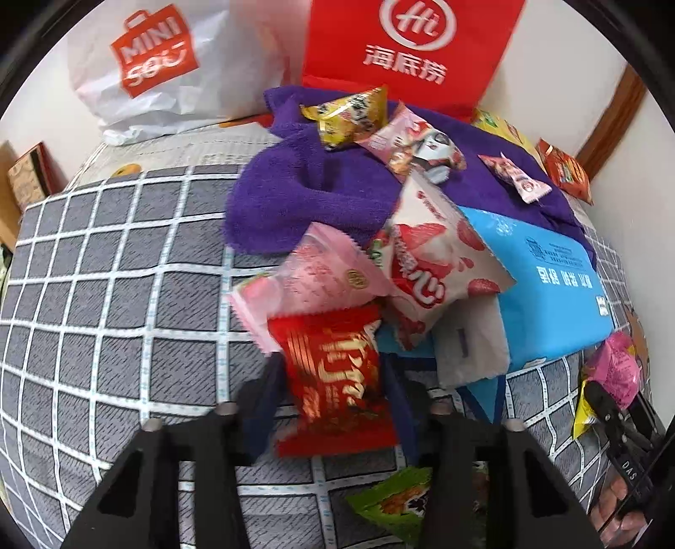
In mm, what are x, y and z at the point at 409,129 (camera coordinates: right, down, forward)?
(61, -131, 172)

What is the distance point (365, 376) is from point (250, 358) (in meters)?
0.057

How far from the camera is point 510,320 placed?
0.293 feet

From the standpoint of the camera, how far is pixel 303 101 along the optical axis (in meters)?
0.206

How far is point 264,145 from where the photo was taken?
0.686 ft

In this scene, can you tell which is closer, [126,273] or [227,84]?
[126,273]

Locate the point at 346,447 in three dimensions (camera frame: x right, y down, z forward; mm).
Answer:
(6, 66, 98)

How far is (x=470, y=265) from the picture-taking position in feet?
0.315

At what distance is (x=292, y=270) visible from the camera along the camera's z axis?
0.384ft

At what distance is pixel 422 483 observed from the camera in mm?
92

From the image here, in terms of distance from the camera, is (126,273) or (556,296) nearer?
(556,296)

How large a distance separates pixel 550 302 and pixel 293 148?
17.0cm

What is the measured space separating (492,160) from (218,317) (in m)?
0.338

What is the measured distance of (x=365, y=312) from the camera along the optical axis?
0.120 meters

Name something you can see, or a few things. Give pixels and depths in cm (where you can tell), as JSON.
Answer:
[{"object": "grey checked bedspread", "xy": [106, 304]}, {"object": "pale pink packet", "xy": [312, 275], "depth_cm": 11.6}, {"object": "white plastic bag", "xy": [169, 63]}, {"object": "red snack packet", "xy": [333, 368], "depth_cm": 10.1}, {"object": "white strawberry packet", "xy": [430, 262], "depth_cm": 10.6}]

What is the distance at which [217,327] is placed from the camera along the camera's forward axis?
0.124m

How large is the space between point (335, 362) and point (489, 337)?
66 millimetres

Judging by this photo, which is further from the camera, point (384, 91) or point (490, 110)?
point (490, 110)
